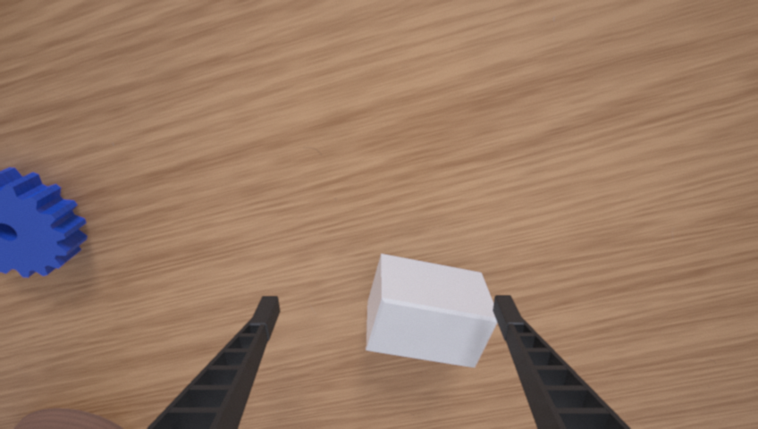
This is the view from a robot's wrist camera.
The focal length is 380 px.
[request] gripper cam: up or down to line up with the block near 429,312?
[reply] Down
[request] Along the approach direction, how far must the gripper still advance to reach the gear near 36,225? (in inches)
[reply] 1.2 in
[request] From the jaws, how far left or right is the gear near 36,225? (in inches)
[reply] Left: 6.7 in
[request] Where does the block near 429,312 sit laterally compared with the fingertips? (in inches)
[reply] Right: 0.8 in
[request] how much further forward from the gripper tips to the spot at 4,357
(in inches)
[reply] 2.0 in
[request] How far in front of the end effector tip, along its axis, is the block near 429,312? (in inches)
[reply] 0.4 in
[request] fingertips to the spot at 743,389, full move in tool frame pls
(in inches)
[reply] Right: 9.9 in / down: 4.6 in / forward: 2.4 in
